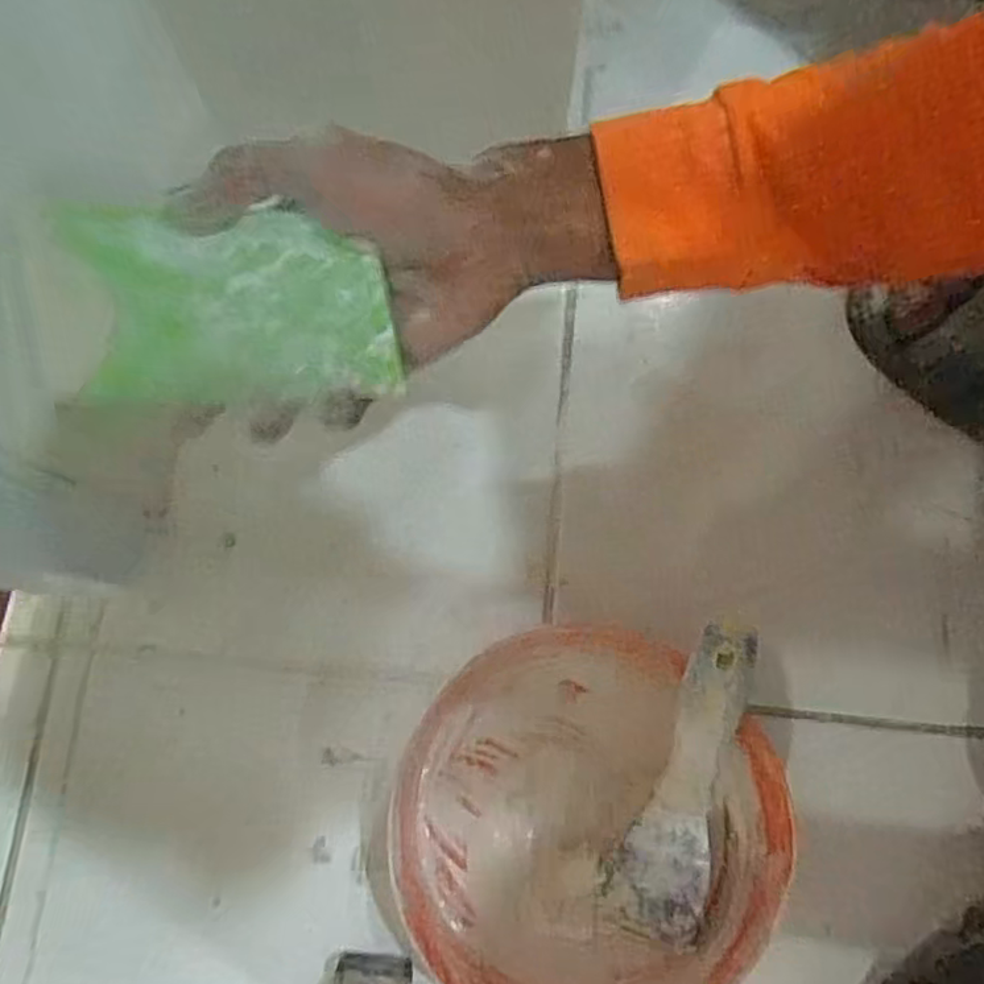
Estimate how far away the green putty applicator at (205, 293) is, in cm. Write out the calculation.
Edge pixels: (88, 379), (404, 379)
Physical size parallel to the image plane ~ 13.3 cm
Size in pixels = 404 - 88 = 316 px
Focal length ~ 760 px
Distance from the camera = focal length * physical size / size in pixels = 760 * 13.3 / 316 = 32.0 cm
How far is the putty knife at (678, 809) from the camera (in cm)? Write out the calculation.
Edge pixels: (710, 622), (646, 938)
Physical size parallel to the image plane ~ 16.9 cm
Size in pixels = sqrt((710 - 646)**2 + (938 - 622)**2) = 322 px
Distance from the camera = focal length * physical size / size in pixels = 760 * 16.9 / 322 = 39.9 cm
